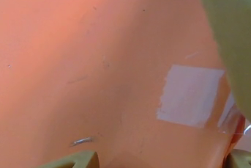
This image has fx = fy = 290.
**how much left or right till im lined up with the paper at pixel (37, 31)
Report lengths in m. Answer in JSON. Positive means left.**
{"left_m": 0.054}

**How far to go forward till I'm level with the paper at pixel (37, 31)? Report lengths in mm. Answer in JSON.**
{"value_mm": 47}

